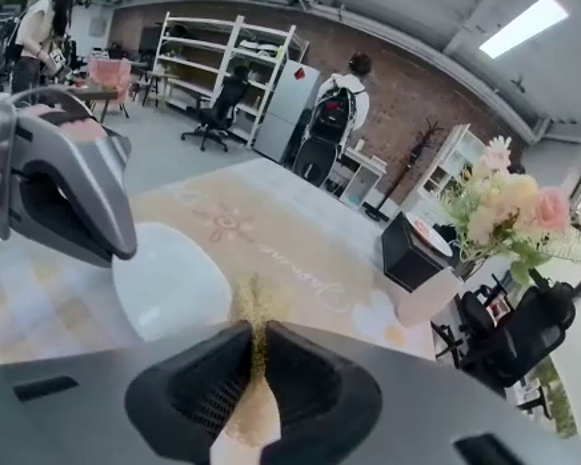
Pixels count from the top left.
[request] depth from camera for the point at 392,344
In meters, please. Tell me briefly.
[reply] The distance between the lens and the point at 392,344 is 0.291m.
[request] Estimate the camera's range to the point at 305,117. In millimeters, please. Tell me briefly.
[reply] The distance from the camera to the point at 305,117 is 2774mm.
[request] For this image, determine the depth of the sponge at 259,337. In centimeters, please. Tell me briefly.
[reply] The z-distance from the camera to the sponge at 259,337 is 10.4cm.
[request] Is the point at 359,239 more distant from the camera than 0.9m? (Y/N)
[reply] N
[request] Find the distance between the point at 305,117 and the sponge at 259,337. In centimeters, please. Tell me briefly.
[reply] From the point at 305,117 to the sponge at 259,337 it is 322.0cm.
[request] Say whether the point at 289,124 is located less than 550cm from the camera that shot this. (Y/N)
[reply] Y
